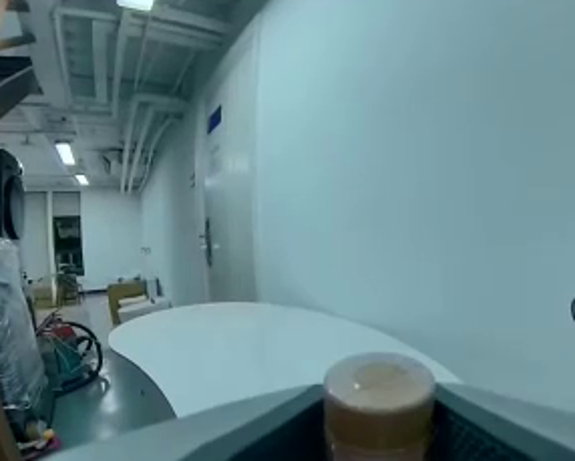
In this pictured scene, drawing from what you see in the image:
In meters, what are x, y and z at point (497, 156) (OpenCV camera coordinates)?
(0.382, -0.145, 0.466)

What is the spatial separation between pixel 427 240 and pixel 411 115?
29.6cm

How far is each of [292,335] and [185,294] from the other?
2349 mm

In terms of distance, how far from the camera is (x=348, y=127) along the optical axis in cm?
83.0

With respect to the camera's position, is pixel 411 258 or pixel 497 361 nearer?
pixel 497 361

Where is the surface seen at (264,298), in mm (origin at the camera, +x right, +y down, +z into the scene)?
(-107, 300, 1351)

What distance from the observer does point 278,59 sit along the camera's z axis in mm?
1181

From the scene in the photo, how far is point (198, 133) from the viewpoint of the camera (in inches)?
85.85

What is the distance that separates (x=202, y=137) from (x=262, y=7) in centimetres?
100.1

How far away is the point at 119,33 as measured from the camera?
159.3 centimetres

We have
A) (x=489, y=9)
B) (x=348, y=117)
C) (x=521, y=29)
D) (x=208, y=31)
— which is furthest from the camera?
(x=208, y=31)

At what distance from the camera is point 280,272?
121.0 cm

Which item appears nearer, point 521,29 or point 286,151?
point 521,29

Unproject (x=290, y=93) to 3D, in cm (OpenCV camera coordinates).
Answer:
(-0.4, -51.2, 110.5)

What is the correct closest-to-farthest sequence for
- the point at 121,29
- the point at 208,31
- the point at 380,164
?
the point at 380,164, the point at 121,29, the point at 208,31

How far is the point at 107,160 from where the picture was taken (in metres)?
4.111

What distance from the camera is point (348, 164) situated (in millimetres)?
837

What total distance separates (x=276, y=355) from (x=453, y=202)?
0.517 metres

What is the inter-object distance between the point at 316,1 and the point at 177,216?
2.354 m

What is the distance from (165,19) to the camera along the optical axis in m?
1.533

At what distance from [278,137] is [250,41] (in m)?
0.644

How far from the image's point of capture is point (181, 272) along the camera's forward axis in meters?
2.943

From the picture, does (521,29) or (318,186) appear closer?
(521,29)
